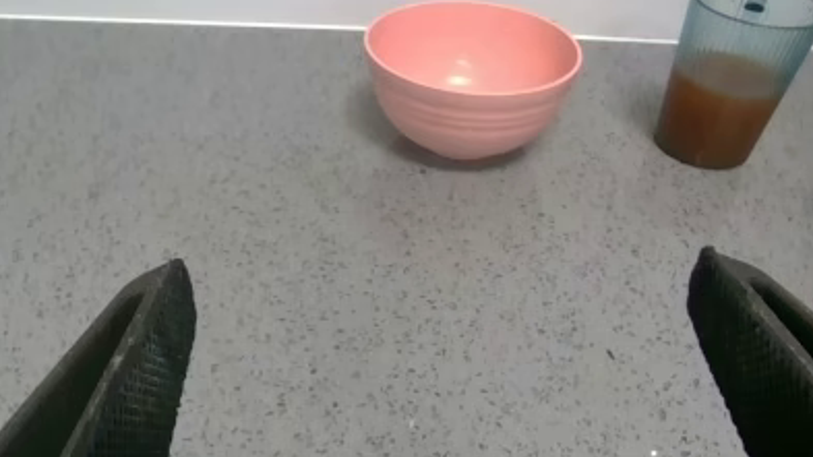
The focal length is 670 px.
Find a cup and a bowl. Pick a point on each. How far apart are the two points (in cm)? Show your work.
Cup: pixel (743, 71), depth: about 43.0 cm
Bowl: pixel (472, 75), depth: about 52.0 cm
Gap across the image: about 16.7 cm
Depth gap = 52.0 - 43.0 = 9.0 cm
Straight-line distance = sqrt(gap across the image^2 + depth gap^2) = sqrt(16.7^2 + 9.0^2) = 19.0 cm
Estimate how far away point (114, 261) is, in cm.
39.2
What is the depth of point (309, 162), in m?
0.47
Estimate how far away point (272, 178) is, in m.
0.46
